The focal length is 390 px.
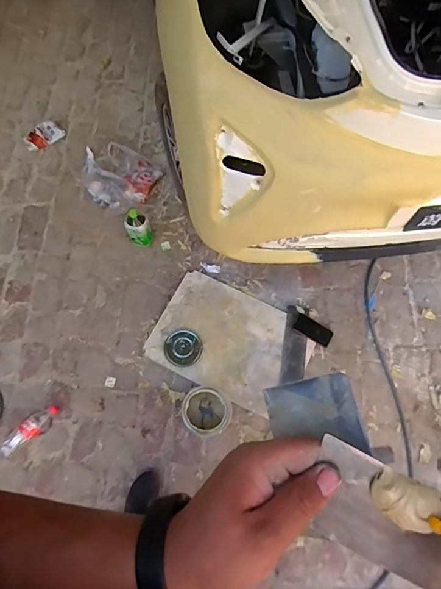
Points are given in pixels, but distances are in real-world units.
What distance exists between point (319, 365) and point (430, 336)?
45.5 centimetres

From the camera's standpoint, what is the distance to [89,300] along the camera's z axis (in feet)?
5.160

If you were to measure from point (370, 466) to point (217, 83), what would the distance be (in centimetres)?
87.1

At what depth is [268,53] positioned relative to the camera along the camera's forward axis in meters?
1.145

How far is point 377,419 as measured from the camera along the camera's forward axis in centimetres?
141.7

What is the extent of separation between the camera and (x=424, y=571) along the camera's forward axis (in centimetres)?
28.0

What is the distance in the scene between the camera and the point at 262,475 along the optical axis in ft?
0.868

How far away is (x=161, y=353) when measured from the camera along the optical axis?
58.39 inches

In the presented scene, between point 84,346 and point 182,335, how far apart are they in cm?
38.9

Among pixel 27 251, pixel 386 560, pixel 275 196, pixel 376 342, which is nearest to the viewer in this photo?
pixel 386 560

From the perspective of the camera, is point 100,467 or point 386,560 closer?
point 386,560

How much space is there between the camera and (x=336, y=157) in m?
0.932

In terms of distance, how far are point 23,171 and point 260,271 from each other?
46.09 inches

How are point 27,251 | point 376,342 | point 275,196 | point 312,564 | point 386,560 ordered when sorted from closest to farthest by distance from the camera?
1. point 386,560
2. point 275,196
3. point 312,564
4. point 376,342
5. point 27,251

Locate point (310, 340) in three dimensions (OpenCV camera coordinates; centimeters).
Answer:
(35.1, 17.8, 151.1)

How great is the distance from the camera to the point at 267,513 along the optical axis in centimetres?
25.3

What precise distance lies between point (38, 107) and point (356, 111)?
5.387 feet

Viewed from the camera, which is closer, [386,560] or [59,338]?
[386,560]

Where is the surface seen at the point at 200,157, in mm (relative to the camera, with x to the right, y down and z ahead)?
(-53, -367, 1046)

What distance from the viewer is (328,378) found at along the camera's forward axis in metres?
0.339

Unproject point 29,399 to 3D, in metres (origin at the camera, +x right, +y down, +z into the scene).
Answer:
(-0.705, 0.386, 1.439)

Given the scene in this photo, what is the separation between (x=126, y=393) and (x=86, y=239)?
67.9 cm
